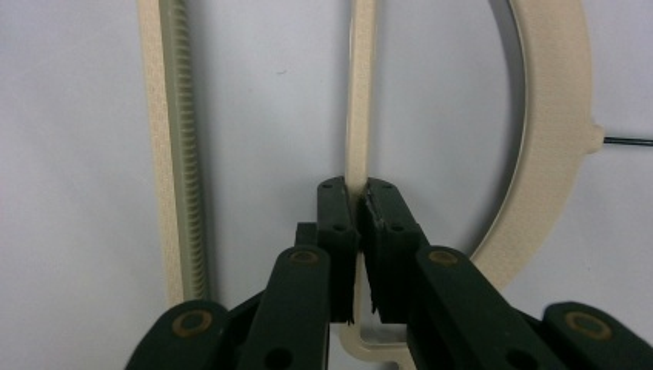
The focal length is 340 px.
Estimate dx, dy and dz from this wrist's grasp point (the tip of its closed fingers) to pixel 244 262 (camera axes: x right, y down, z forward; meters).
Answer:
(-0.037, 0.020, 0.003)

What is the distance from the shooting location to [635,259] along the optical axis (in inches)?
4.47

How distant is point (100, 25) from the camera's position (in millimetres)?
97

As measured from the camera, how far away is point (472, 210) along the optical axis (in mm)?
110

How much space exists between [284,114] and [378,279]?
5.7 centimetres

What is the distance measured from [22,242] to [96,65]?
0.068 m

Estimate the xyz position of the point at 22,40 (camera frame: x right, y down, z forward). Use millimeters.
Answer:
(-89, -42, 98)

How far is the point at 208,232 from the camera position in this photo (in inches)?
4.43

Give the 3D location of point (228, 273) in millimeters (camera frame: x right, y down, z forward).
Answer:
(-34, 31, 116)

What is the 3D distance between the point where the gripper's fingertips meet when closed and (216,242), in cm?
4.8

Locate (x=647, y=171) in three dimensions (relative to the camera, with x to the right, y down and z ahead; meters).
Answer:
(0.102, -0.004, 0.106)

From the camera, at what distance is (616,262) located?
0.373 ft

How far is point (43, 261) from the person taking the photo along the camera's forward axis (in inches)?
4.57

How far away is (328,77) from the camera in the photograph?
0.327ft

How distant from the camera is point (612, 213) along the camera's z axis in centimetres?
10.9

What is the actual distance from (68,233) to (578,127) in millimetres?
168

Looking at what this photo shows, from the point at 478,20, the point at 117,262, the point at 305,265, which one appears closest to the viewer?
the point at 305,265

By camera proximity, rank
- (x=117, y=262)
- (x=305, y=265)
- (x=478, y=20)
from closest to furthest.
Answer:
(x=305, y=265), (x=478, y=20), (x=117, y=262)

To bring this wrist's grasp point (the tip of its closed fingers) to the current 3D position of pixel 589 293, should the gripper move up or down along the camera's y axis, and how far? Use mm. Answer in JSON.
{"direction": "down", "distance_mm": 32}

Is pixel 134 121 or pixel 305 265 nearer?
pixel 305 265

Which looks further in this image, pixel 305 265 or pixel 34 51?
pixel 34 51

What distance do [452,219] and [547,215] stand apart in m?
0.030

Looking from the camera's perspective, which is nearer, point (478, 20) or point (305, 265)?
point (305, 265)

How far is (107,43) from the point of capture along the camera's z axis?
0.322 feet

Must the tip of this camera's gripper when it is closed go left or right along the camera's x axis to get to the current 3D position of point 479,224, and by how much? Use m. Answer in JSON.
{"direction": "right", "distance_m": 0.042}

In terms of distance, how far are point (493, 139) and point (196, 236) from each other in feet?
0.328

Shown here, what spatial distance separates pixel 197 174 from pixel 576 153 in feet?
0.388
